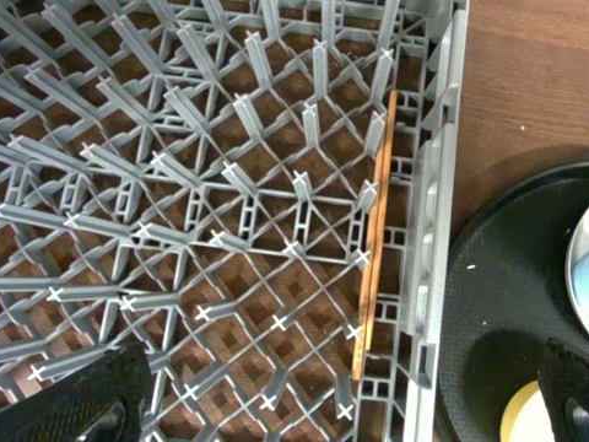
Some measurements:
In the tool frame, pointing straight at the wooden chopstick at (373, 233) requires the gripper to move down.
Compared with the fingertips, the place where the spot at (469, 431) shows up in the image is lower.
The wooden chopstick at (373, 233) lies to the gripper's right.
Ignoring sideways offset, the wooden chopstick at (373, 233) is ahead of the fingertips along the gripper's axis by 0.25 m.
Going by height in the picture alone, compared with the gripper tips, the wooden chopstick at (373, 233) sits higher.
